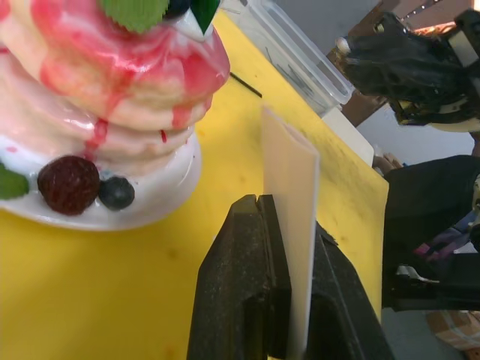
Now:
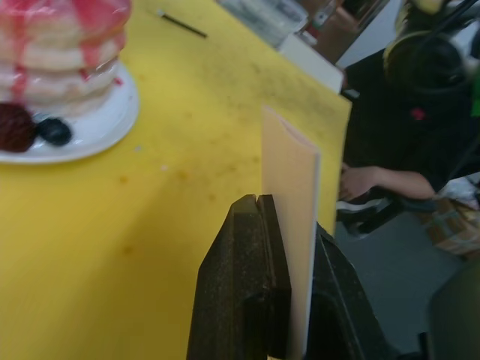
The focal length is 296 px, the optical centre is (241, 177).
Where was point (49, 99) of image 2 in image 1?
[121, 156]
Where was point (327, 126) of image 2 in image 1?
[367, 206]
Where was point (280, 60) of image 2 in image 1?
[324, 128]
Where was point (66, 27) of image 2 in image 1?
[170, 89]
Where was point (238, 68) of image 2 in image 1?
hidden
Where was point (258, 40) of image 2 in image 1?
[305, 106]
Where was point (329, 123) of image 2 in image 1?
[368, 202]
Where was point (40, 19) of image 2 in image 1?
[148, 78]
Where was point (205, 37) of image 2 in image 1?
[261, 96]
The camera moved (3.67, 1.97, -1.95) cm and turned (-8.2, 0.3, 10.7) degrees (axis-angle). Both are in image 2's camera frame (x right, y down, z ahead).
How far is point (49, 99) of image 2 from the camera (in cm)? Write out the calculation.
In image 1: (121, 156)
Lens distortion: small
Corrected for the turn = (121, 156) rotated by (8.2, -0.3, -10.7) degrees = (112, 136)
Parallax in x = 112 - 49 = 63 px
Pixels from centre = 112 - 241 = -129 px
Depth = (focal length × move right - pixels from centre × move ahead) / parallax = (296 × 3.67 - (-129) × (-1.95)) / 63 = (1086.32 - 251.55) / 63 = 834.77 / 63 = 13.3 cm
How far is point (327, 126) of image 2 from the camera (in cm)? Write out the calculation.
In image 1: (367, 206)
Lens distortion: small
Corrected for the turn = (367, 206) rotated by (8.2, -0.3, -10.7) degrees = (365, 140)
Parallax in x = 365 - 327 = 38 px
Pixels from centre = 365 - 241 = 124 px
Depth = (focal length × move right - pixels from centre × move ahead) / parallax = (296 × 3.67 - 124 × (-1.95)) / 38 = (1086.32 - (-241.8)) / 38 = 1328.12 / 38 = 35.0 cm
